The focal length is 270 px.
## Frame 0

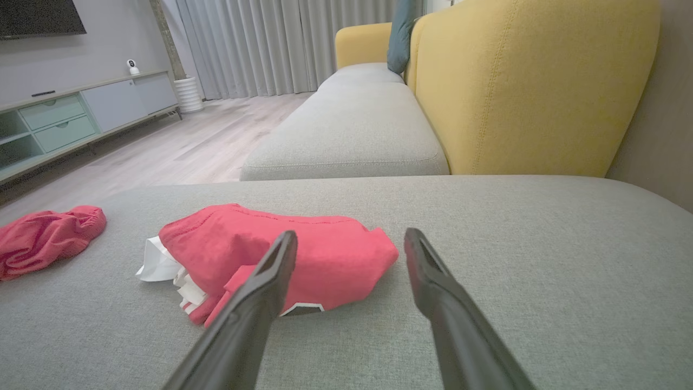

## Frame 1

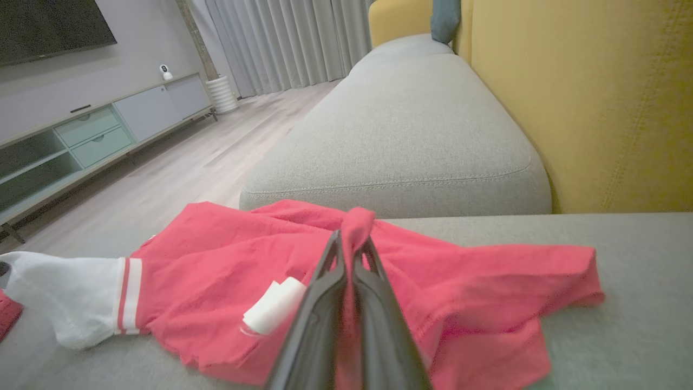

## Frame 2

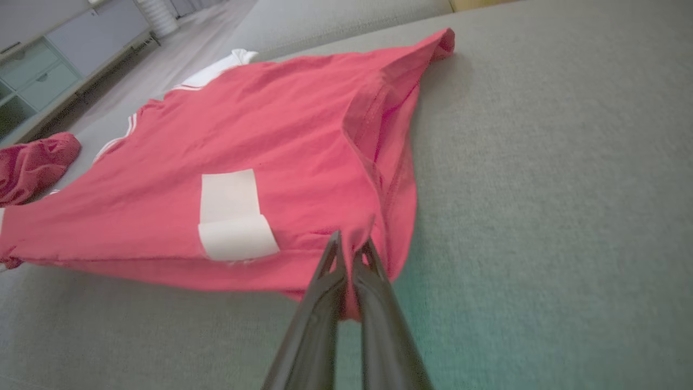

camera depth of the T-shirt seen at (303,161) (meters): 0.207
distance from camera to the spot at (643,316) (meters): 0.119
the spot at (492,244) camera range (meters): 0.153
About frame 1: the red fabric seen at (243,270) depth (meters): 0.225
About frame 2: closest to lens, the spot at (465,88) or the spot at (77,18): spot at (465,88)
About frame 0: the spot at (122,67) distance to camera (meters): 2.544
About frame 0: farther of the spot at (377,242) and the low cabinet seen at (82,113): low cabinet seen at (82,113)
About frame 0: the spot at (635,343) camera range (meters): 0.202
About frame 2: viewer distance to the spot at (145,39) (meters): 2.465
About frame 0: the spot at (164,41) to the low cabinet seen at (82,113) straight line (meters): 1.502
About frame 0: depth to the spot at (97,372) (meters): 0.229
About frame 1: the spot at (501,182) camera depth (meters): 0.387
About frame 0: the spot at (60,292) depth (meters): 0.309
